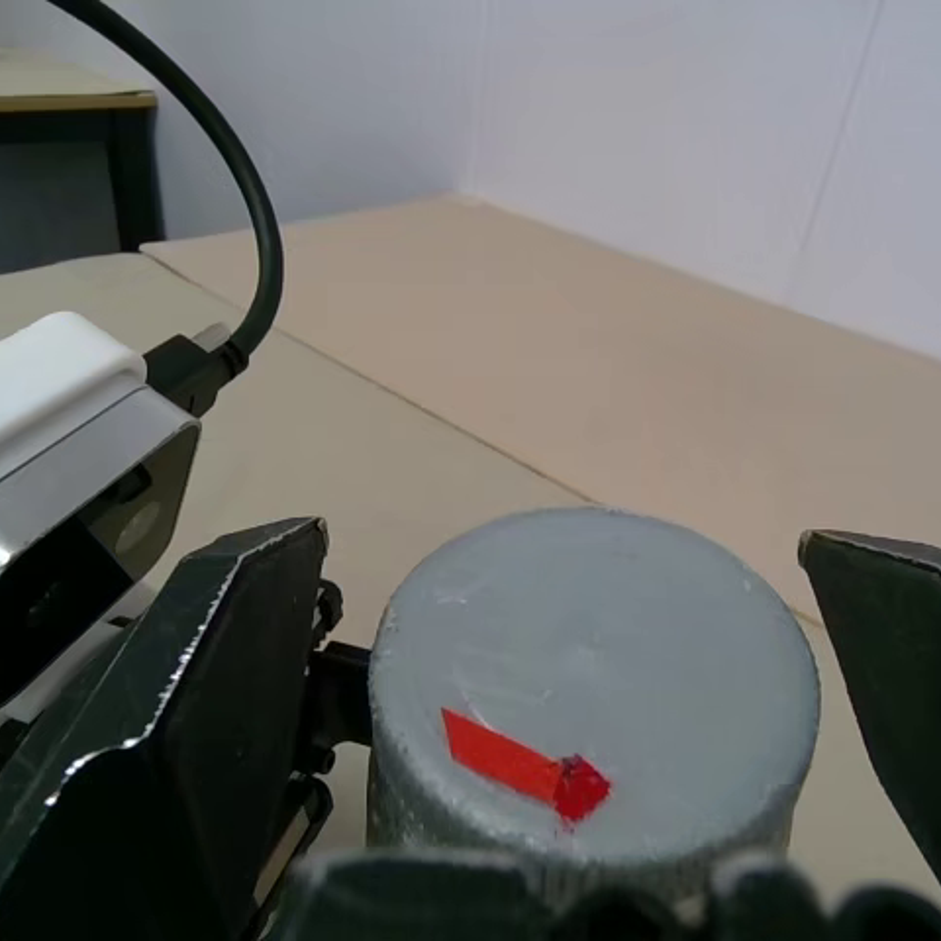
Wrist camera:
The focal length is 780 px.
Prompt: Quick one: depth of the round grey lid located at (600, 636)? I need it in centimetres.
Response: 8.4

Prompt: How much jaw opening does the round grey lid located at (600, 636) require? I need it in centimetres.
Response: 4.6

